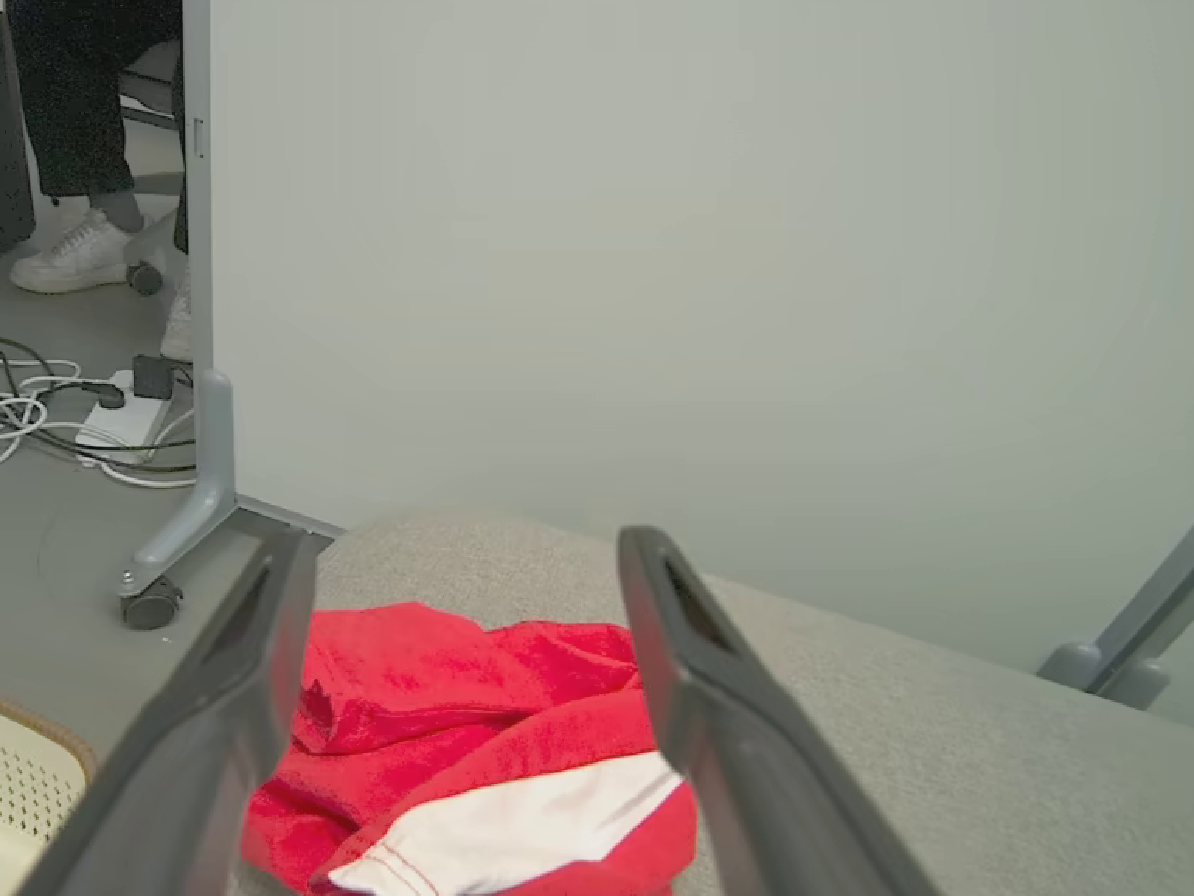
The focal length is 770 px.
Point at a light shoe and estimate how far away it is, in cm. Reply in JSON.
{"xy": [78, 264], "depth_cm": 152.1}
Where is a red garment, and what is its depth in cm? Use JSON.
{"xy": [471, 792], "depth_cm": 24.3}
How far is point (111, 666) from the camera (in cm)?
83.6
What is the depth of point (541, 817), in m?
0.255
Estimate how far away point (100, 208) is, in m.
1.529
